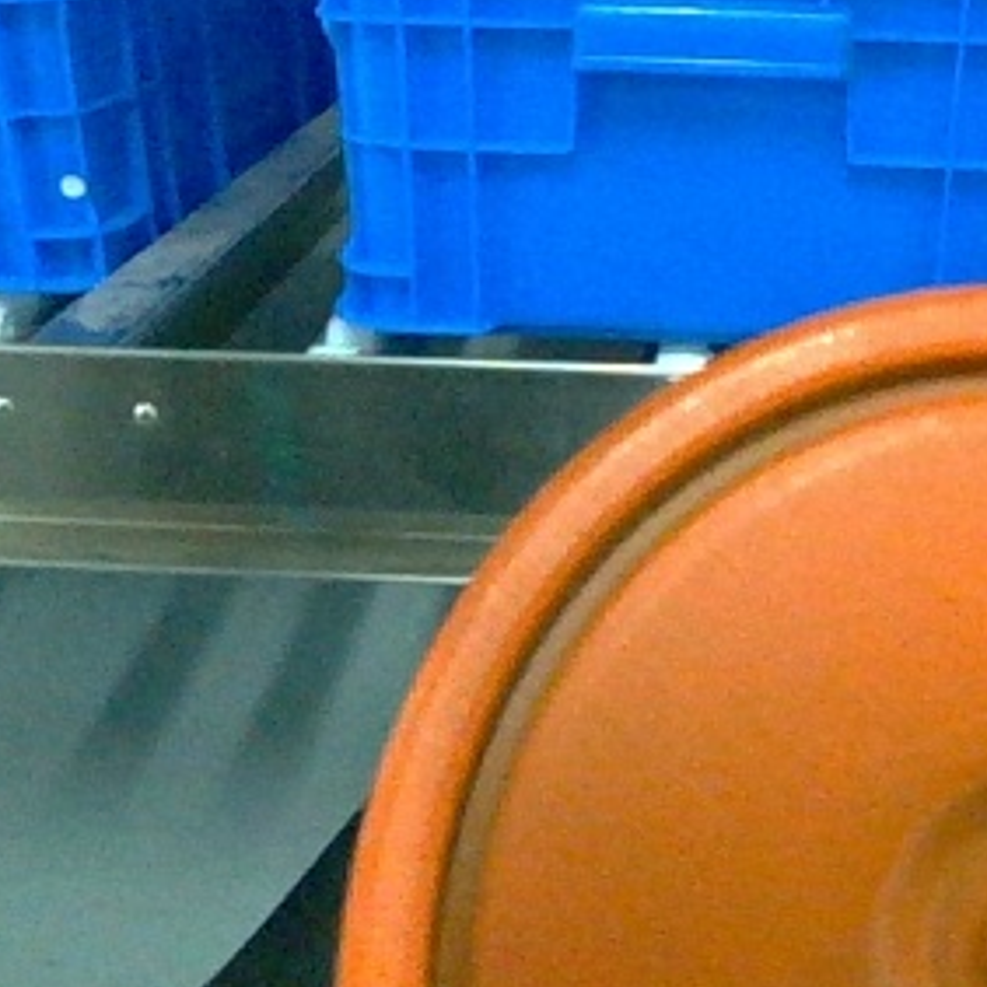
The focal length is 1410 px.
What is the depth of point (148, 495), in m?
0.57
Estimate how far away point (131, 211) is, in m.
0.65
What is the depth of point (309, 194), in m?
0.77
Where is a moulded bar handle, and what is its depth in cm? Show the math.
Location: (628, 36)
Edges: (575, 35), (848, 45)
Size in pixels = √((848 - 575)² + (45 - 35)²) = 273 px
True size ≈ 10.3 cm
Distance from the camera = focal length × true size / size in pixels = 1410 × 10.3 / 273 = 53.2 cm
